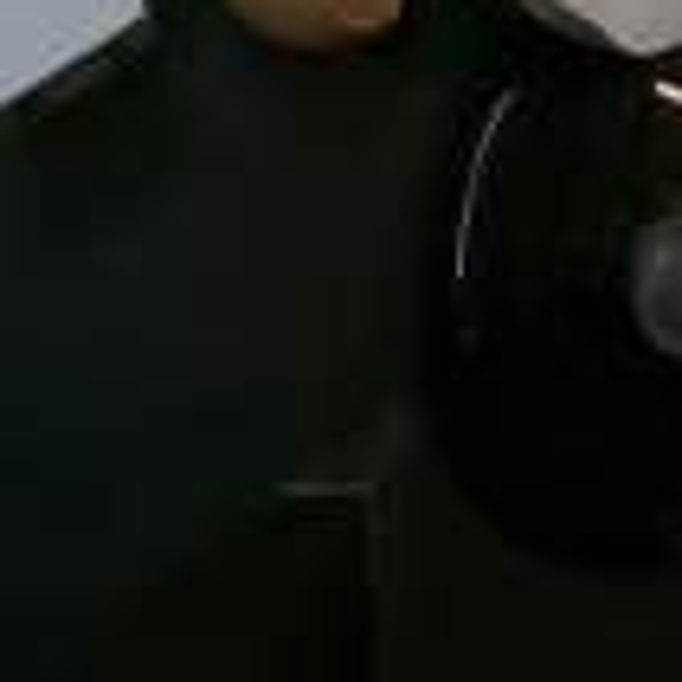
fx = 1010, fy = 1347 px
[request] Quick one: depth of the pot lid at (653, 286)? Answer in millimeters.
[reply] About 216 mm
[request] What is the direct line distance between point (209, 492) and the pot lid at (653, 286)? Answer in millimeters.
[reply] About 108 mm
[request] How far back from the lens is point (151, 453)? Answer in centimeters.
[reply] About 24.0 cm
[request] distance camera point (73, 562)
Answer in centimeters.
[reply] About 24.1 cm
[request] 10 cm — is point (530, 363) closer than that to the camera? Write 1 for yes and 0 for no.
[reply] 0
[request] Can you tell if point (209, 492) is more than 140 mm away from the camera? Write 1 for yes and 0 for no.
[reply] 1
